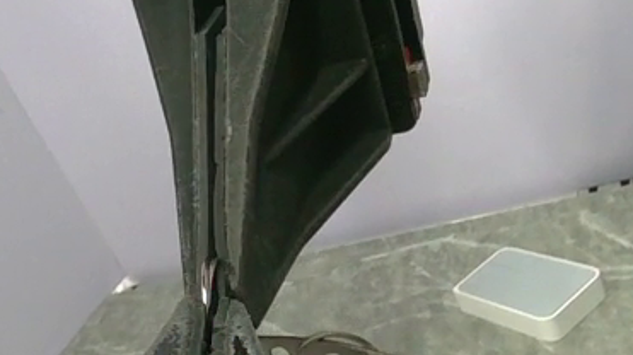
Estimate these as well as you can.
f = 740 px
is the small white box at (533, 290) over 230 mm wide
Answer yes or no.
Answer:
no
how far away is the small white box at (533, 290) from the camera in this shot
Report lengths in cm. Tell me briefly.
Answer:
The camera sees the small white box at (533, 290) at a depth of 59 cm.
